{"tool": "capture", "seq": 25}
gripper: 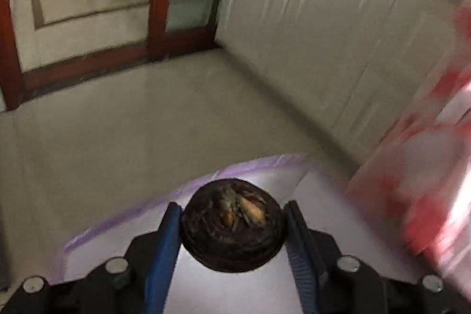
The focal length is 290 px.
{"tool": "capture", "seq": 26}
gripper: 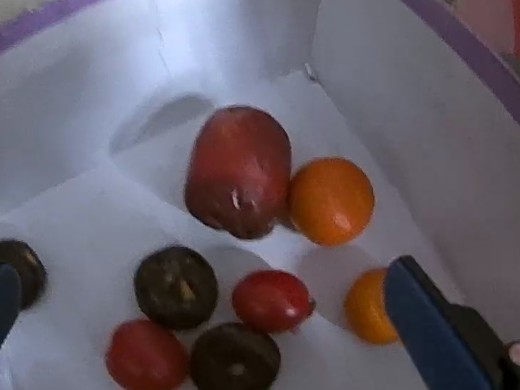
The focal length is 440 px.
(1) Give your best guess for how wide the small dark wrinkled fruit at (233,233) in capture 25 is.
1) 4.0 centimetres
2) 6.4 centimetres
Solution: 1
